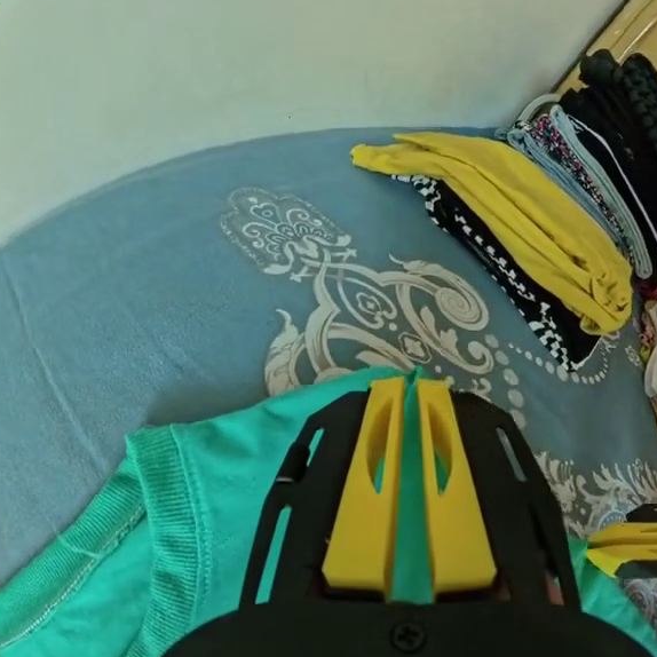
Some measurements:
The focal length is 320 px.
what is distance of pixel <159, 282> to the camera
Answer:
0.268 m
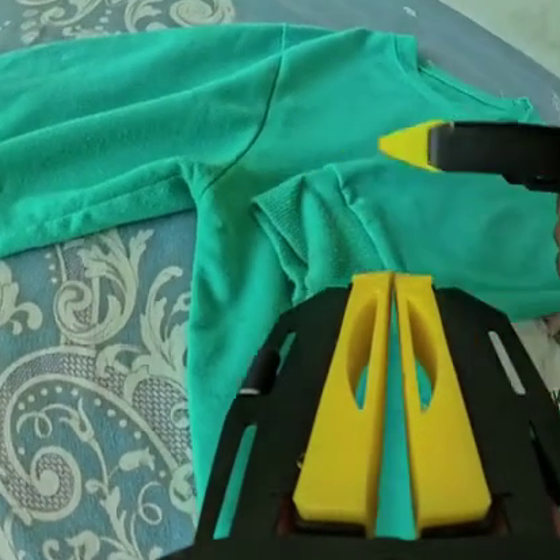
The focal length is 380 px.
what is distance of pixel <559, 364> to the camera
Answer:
0.284 m
